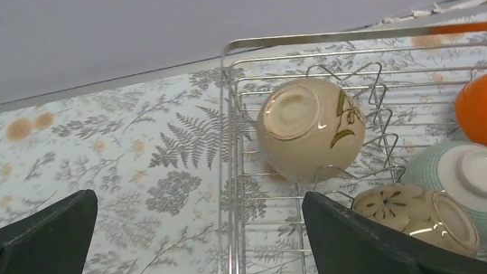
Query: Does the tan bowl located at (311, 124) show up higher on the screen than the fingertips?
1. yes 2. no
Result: 1. yes
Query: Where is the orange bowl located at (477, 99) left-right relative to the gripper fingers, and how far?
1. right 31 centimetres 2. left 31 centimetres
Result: 1. right 31 centimetres
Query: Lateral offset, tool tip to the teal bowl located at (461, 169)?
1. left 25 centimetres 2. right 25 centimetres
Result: 2. right 25 centimetres
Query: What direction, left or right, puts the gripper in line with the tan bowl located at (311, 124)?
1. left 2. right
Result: 2. right
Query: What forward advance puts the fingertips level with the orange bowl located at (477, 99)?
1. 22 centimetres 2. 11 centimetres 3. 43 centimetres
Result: 1. 22 centimetres
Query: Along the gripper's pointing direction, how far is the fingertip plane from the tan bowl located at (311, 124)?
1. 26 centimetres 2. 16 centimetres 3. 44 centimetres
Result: 2. 16 centimetres
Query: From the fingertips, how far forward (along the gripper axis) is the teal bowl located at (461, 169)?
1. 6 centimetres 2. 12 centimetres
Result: 2. 12 centimetres
